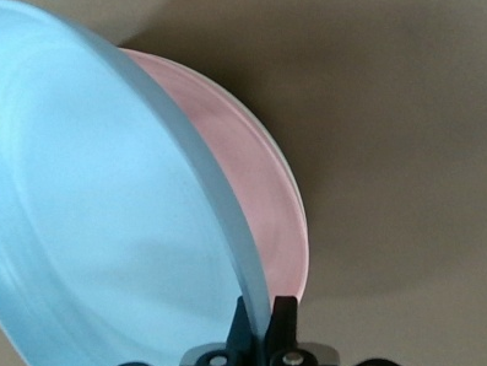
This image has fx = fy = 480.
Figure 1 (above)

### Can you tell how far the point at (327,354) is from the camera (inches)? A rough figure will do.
5 inches

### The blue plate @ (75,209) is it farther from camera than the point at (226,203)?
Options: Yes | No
Yes

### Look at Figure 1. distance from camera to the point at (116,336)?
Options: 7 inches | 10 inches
10 inches

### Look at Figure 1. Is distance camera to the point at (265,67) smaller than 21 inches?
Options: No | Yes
Yes

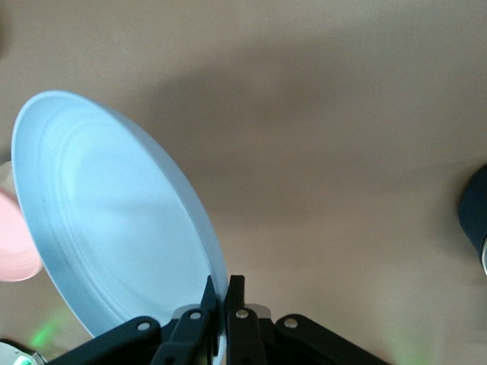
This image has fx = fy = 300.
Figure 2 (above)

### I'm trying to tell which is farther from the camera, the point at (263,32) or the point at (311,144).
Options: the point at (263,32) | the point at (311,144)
the point at (311,144)

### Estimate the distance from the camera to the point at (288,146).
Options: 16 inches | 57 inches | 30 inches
16 inches

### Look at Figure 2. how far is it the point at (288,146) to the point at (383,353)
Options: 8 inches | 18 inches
18 inches

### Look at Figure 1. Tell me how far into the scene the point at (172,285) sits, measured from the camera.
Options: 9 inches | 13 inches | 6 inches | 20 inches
9 inches

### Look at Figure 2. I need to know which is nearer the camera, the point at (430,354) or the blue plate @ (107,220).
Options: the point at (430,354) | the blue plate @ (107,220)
the blue plate @ (107,220)

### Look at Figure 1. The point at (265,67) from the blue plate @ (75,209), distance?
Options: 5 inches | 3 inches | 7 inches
5 inches

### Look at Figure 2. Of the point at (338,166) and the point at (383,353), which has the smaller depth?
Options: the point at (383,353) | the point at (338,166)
the point at (338,166)

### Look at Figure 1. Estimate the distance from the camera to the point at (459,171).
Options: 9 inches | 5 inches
9 inches

